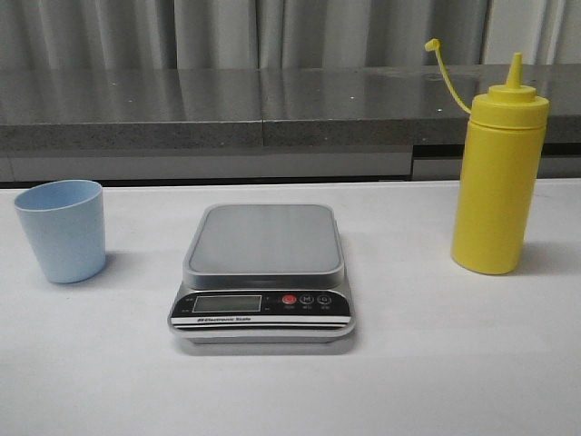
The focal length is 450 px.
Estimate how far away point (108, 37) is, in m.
1.20
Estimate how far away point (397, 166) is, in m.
0.67
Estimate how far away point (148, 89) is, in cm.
131.8
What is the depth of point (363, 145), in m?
0.65
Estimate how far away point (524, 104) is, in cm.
37.9
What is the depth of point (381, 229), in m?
0.53
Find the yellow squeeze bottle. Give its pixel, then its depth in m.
(501, 154), 0.389 m
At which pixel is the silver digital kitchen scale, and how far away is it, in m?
(262, 281), 0.386 m
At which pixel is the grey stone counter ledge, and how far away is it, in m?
(339, 106), 1.291 m
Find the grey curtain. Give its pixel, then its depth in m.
(36, 35), 1.257 m
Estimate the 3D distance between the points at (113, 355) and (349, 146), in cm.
43.3
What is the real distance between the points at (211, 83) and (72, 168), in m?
0.66
